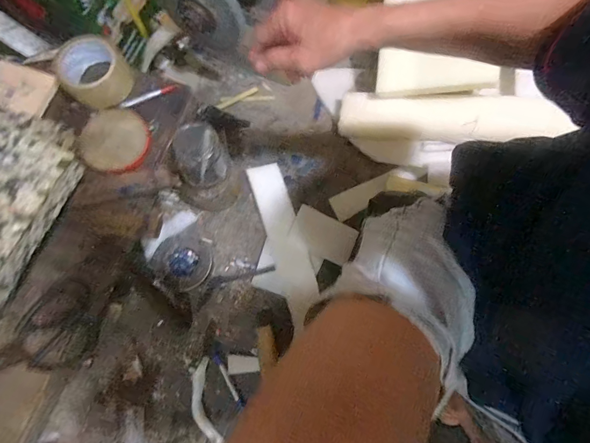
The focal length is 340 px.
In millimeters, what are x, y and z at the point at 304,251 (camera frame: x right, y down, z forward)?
(18, 58, 663)

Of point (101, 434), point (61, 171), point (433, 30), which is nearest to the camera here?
point (433, 30)

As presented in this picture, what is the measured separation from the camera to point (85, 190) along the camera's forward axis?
19.57 inches

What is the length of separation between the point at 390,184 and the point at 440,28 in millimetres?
416

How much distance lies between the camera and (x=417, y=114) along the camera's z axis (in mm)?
674

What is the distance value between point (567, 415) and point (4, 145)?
67.1 cm

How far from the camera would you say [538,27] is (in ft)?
0.95

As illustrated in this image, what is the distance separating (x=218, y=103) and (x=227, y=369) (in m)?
0.56

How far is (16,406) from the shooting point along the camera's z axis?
0.46 meters

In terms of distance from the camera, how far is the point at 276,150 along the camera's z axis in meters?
0.75

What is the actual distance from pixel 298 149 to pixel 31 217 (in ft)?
1.62

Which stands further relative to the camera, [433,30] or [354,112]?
[354,112]

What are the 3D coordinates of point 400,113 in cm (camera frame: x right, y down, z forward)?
(21.3, -22.0, 68.8)

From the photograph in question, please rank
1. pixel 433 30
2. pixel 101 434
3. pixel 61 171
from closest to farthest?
pixel 433 30
pixel 61 171
pixel 101 434

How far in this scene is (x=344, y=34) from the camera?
1.103 feet

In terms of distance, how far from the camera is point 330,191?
2.354 feet

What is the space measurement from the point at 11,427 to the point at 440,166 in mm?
806

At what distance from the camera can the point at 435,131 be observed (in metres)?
0.67

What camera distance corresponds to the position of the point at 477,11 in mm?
308

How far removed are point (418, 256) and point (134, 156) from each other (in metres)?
0.43

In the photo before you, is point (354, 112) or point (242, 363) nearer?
point (242, 363)

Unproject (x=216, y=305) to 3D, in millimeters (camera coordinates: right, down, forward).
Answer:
(-151, 161, 651)
